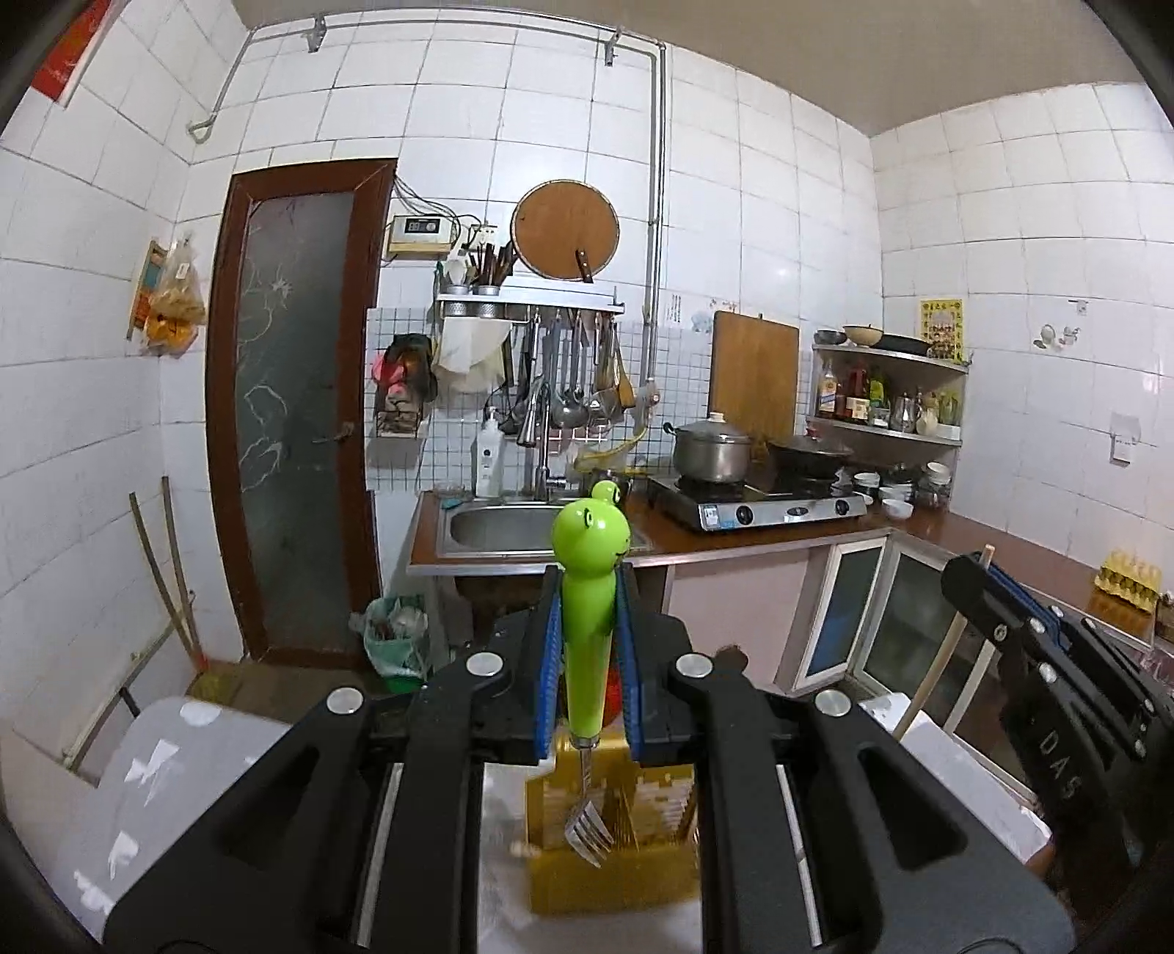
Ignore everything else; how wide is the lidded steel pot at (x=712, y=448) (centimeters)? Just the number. 23.2
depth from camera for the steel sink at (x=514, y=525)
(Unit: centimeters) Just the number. 119.4
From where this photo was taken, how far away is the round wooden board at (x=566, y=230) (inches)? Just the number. 53.6
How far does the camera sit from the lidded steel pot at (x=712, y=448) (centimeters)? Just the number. 126.4
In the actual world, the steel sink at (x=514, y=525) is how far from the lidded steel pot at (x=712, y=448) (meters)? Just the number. 0.594
